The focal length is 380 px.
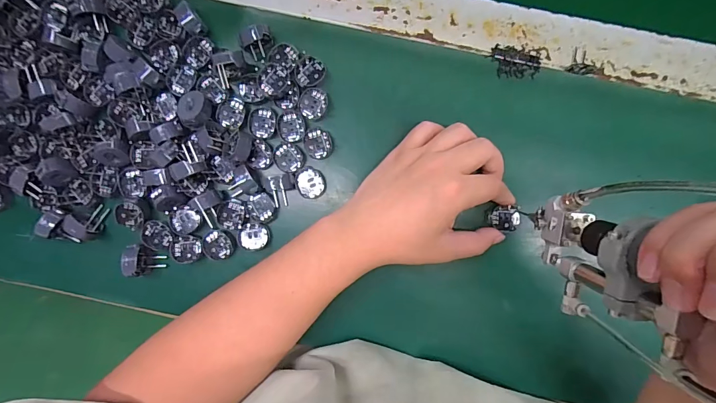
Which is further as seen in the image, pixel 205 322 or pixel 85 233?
pixel 85 233

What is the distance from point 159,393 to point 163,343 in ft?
0.12

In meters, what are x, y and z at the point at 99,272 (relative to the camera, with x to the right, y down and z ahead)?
(-0.243, 0.066, 0.352)

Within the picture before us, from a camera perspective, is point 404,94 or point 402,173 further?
point 404,94

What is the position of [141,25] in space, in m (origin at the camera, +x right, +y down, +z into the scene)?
(-0.193, -0.157, 0.335)

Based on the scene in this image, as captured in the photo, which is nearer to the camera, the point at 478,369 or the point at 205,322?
the point at 205,322

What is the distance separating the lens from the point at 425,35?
342mm

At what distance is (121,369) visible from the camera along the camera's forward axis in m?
0.30

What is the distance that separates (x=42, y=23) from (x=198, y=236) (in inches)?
9.31

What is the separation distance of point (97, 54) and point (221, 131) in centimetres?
12.2

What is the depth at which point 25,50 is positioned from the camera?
0.34 metres

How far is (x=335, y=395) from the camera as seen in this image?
0.27m

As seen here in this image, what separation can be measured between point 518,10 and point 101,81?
0.38 metres

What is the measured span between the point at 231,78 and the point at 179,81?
0.155ft

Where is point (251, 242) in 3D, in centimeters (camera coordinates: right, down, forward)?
(-9.7, 3.8, 34.2)

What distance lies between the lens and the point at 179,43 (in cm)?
33.4

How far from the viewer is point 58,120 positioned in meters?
0.33

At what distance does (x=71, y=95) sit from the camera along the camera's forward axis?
0.33 metres

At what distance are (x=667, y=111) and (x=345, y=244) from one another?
318mm

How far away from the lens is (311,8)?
34.2cm

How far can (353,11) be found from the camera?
0.34m
